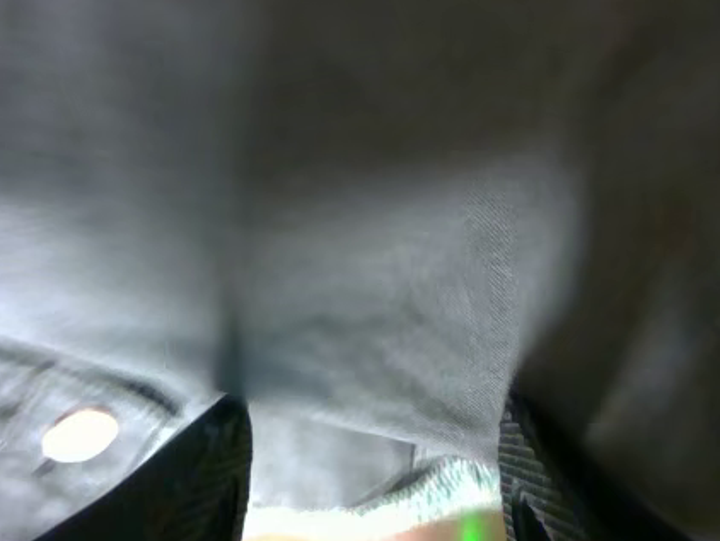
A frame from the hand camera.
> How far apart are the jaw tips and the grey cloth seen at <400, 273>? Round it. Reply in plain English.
The gap between the jaw tips and the grey cloth seen at <400, 273> is about 3 cm.
